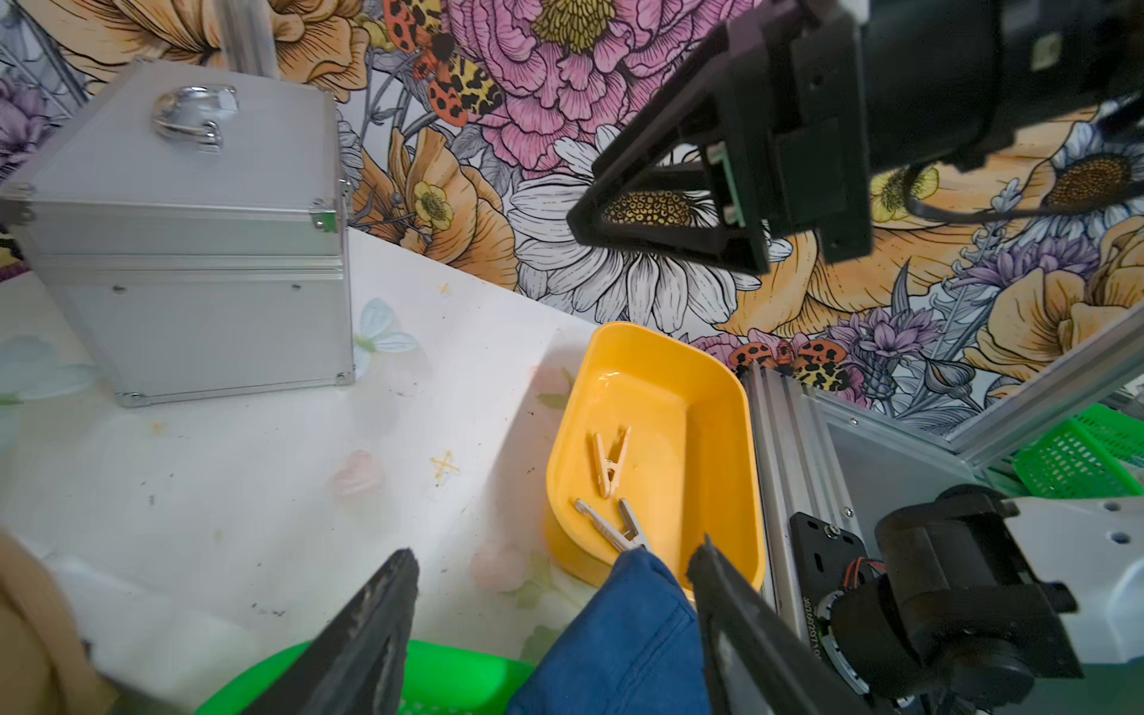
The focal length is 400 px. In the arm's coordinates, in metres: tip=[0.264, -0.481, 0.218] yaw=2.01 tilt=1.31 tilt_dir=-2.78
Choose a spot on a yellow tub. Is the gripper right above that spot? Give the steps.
Yellow tub: pixel (653, 385)
Where the gripper would land: (489, 681)
Offset right in the picture ≈ 0.169 m
Offset up in the picture ≈ 0.278 m
Picture right, in the arm's axes = (cos(yaw), sin(yaw)) = (cos(2.01), sin(2.01)) = (-0.425, 0.905)
Picture up, in the arm's axes = (-sin(yaw), cos(yaw)) = (-0.905, -0.425)
Move = offset right × picture right + offset up × picture up = 0.169 × (-0.425, 0.905) + 0.278 × (-0.905, -0.425) = (-0.323, 0.035) m
Target = tip + move = (0.264, -0.481) + (-0.323, 0.035) = (-0.059, -0.446) m
Length of the move = √((-0.323)² + 0.035²) = 0.325 m
Lined up (within 0.02 m)? 0.325 ≥ 0.02, so no
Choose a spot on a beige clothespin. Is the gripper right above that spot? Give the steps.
Beige clothespin: pixel (609, 468)
Where the gripper would land: (489, 681)
Offset right in the picture ≈ 0.101 m
Offset up in the picture ≈ 0.164 m
Picture right, in the arm's axes = (cos(yaw), sin(yaw)) = (cos(2.01), sin(2.01)) = (-0.425, 0.905)
Picture up, in the arm's axes = (-sin(yaw), cos(yaw)) = (-0.905, -0.425)
Move = offset right × picture right + offset up × picture up = 0.101 × (-0.425, 0.905) + 0.164 × (-0.905, -0.425) = (-0.191, 0.022) m
Target = tip + move = (0.264, -0.481) + (-0.191, 0.022) = (0.073, -0.459) m
Length of the move = √((-0.191)² + 0.022²) = 0.192 m
Lined up (within 0.02 m)? 0.192 ≥ 0.02, so no
